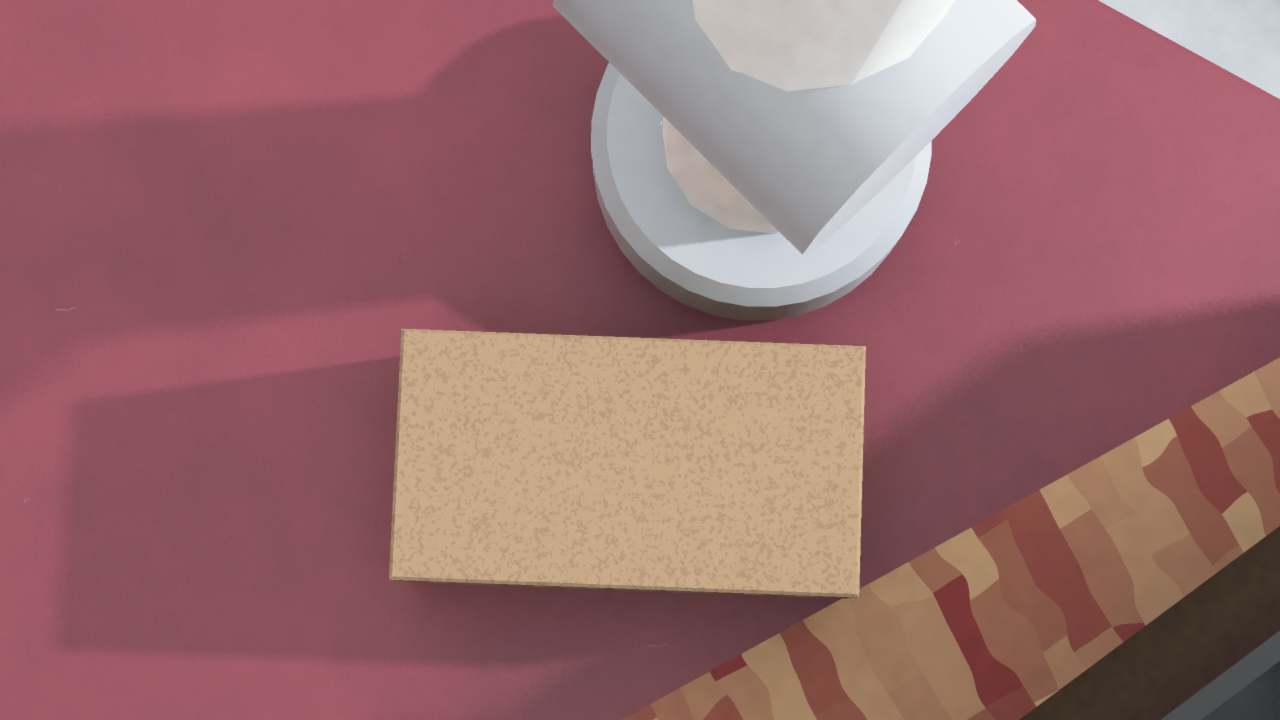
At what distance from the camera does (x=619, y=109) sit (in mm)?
548

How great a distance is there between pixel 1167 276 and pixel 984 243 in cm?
4.8

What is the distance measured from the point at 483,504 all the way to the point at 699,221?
8.8cm

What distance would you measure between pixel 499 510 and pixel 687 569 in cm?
4.6

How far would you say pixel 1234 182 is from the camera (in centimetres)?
58.2

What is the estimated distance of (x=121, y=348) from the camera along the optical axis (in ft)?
1.892

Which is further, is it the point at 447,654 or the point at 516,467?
the point at 447,654

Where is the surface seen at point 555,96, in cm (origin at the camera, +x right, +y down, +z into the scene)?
(-2.2, -6.9, 58.4)

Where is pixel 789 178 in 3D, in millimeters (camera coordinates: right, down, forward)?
(28, -34, 418)

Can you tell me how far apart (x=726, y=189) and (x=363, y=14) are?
13.5cm

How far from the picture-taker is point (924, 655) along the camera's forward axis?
0.568 metres

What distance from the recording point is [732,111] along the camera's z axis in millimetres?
417

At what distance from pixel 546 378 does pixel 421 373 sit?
0.096 feet

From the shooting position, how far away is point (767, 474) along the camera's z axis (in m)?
0.522

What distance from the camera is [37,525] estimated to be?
0.571 meters

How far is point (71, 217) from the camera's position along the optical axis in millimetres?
580

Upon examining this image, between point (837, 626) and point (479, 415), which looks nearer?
point (479, 415)

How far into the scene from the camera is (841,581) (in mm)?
519

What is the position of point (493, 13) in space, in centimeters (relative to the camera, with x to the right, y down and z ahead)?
(-3.8, -9.1, 58.7)
